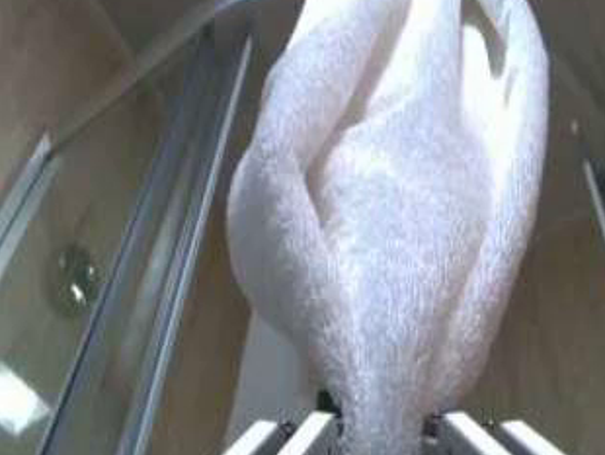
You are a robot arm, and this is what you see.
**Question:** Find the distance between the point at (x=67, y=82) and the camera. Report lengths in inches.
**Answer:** The point at (x=67, y=82) has a depth from the camera of 49.4 in.

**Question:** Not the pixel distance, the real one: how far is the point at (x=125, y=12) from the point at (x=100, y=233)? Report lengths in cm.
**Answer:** Going straight from the point at (x=125, y=12) to the point at (x=100, y=233) covers 43.4 cm.

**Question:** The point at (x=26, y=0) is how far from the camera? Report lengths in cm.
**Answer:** In this image, the depth of the point at (x=26, y=0) is roughly 122.2 cm.

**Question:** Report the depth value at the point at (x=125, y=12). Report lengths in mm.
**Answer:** The point at (x=125, y=12) appears at a camera distance of 1374 mm.

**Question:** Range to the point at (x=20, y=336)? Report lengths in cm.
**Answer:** Measured from the camera, the point at (x=20, y=336) is 93.9 cm away.

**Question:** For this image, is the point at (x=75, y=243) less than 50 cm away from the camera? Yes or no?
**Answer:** no

